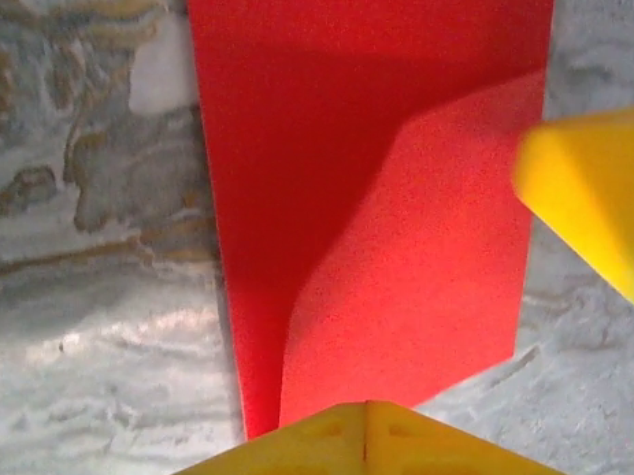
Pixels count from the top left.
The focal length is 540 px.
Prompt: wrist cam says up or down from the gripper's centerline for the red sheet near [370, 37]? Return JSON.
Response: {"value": "up"}

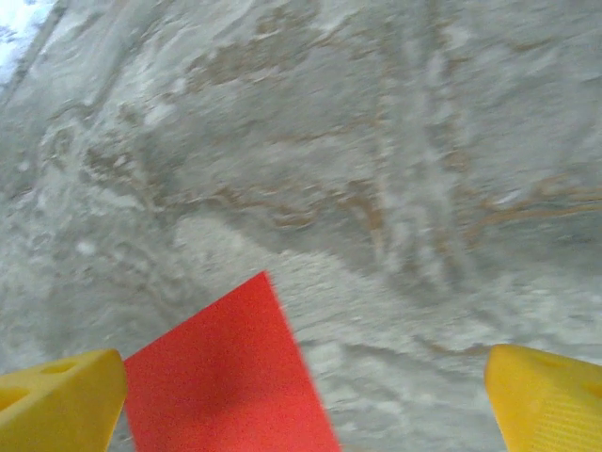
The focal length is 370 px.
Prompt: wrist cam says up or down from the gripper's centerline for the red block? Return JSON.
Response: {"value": "down"}

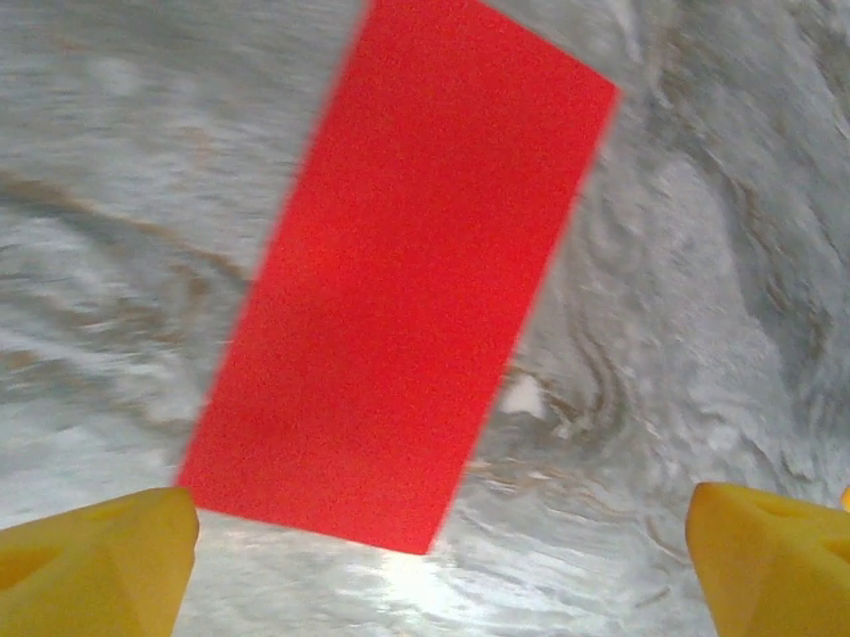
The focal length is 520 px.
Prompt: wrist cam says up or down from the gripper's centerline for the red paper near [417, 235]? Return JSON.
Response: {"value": "up"}

